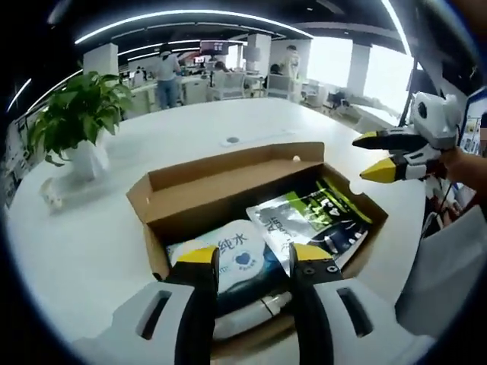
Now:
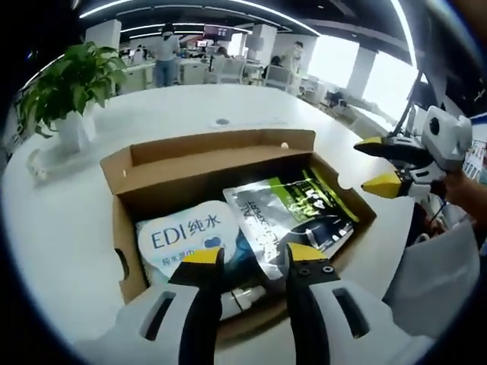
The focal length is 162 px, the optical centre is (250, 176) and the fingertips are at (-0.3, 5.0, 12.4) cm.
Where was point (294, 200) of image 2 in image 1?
[311, 211]
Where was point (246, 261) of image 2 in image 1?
[274, 272]
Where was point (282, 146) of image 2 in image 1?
[294, 159]
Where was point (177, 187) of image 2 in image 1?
[202, 210]
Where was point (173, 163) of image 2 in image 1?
[193, 187]
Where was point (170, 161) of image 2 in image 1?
[189, 185]
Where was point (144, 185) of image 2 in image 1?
[172, 212]
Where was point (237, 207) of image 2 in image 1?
[260, 224]
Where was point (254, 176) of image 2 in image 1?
[273, 193]
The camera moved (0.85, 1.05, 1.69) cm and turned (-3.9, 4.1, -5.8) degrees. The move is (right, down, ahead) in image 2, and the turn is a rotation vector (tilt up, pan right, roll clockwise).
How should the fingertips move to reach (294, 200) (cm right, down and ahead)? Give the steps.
Match in image 1: (311, 211)
Lens distortion: small
With the camera's turn undone = (311, 211) rotated by (3.9, -4.1, 5.8) degrees = (294, 204)
Parallax in y = 204 - 200 = 4 px, too small to triangulate
Depth by eye ~ 20.0 cm
Right of the camera ~ 5.6 cm
Down from the camera ~ 3.0 cm
From the fingertips = (right, down, depth) - fingertips = (5.6, 3.0, 20.0) - (-0.3, 5.0, 12.4) = (5.9, -2.0, 7.6) cm
Would the fingertips close on that exact spot? no
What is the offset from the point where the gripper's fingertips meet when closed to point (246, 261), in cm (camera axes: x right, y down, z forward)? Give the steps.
Match in image 1: (274, 272)
Lens distortion: too large to triangulate
Depth by eye ~ 14.1 cm
Right of the camera ~ -0.4 cm
Down from the camera ~ 8.2 cm
From the fingertips = (right, down, depth) - fingertips = (-0.4, 8.2, 14.1) - (-0.3, 5.0, 12.4) = (-0.1, 3.2, 1.7) cm
Would the fingertips close on that exact spot? no
